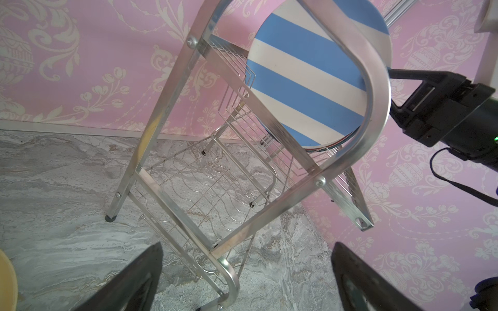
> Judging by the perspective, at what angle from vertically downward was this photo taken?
62°
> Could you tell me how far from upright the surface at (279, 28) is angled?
5°
